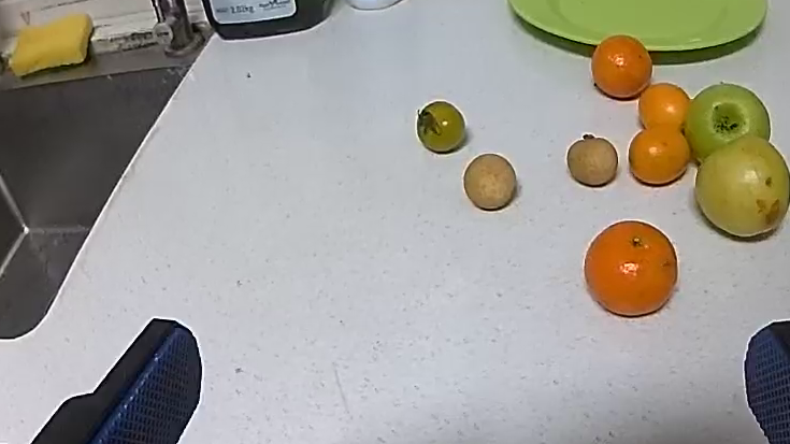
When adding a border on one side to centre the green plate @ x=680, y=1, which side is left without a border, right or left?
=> Left.
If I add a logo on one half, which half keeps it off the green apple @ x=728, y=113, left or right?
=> Left.
